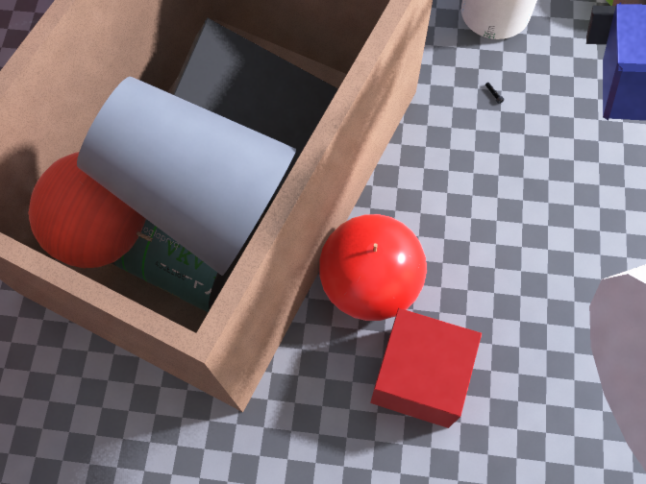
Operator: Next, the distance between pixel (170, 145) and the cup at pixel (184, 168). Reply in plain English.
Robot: A straight line from pixel (170, 145) to the cup at pixel (184, 168) would be 0.015m long.
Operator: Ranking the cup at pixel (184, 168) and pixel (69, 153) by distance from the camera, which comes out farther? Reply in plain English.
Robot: In this photo, of the cup at pixel (184, 168) and pixel (69, 153), the more distant one is pixel (69, 153).
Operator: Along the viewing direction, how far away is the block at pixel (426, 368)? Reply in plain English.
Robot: The distance between the lens and the block at pixel (426, 368) is 0.493m.
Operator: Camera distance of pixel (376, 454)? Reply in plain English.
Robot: Pixel (376, 454) appears at a camera distance of 0.529m.
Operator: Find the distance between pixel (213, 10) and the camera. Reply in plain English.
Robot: The estimated depth of pixel (213, 10) from the camera is 0.650m.
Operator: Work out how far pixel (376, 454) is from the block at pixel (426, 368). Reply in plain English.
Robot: Going straight from pixel (376, 454) to the block at pixel (426, 368) covers 0.082m.
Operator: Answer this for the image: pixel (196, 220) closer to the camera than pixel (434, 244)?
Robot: Yep
